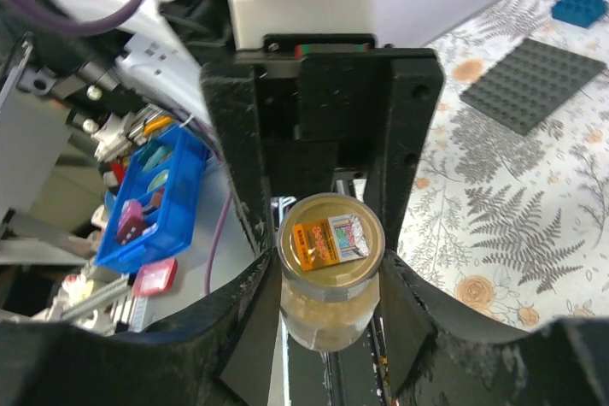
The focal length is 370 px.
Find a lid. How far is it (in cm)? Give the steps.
Pixel: (335, 279)
Edge pixels: (299, 286), (362, 202)
Size in the image = sqrt((362 - 299)**2 + (286 - 202)**2) = 105 px
Real size ~ 4.0 cm
Depth = focal length * real size / size in the image = 370 * 4.0 / 105 = 14.1 cm
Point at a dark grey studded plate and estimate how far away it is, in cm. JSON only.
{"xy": [541, 73], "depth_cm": 49.2}
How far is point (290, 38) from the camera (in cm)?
15.6
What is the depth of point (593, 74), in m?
0.450
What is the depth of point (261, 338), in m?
0.095
